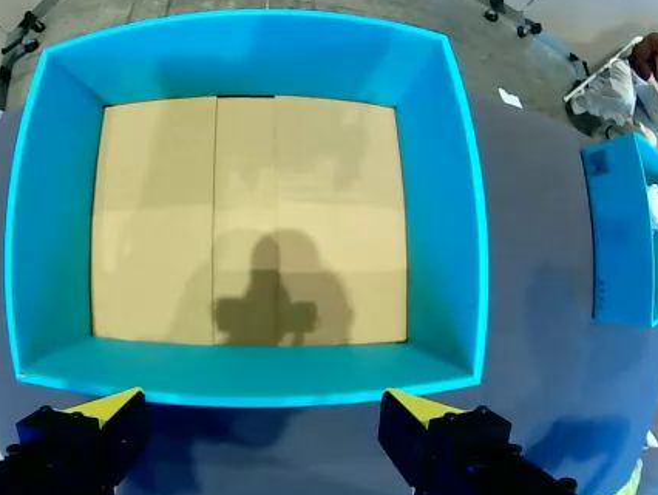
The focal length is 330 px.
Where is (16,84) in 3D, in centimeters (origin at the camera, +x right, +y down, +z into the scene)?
(-146.3, -87.8, 89.2)

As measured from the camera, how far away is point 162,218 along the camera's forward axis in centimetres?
31.3

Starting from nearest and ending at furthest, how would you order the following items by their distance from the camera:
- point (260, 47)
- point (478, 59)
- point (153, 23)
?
point (153, 23), point (260, 47), point (478, 59)

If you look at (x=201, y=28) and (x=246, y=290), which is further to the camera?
(x=246, y=290)

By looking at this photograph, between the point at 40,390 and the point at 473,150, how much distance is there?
1.777 feet

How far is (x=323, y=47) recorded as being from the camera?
26.3cm

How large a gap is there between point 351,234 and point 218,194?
5.80 inches

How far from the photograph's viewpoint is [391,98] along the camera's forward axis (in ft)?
1.165

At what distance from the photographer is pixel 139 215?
0.307 m

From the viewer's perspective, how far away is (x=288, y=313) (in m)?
0.331

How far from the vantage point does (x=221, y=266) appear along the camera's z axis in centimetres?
32.2

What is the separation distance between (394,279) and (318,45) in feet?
0.825

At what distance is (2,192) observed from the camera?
10.54 inches

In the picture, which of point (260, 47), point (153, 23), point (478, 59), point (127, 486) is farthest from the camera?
point (478, 59)

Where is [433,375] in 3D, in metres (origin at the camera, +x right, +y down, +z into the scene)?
(0.085, 0.096, 0.233)

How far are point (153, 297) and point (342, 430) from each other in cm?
26.2

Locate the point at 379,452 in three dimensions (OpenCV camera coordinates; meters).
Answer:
(0.074, 0.249, 0.347)

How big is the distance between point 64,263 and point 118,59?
21.0 centimetres

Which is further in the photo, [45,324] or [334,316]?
[334,316]

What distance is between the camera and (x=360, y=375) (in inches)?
9.46

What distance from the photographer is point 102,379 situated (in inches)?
7.07

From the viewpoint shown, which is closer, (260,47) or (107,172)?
(260,47)

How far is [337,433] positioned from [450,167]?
12.07 inches
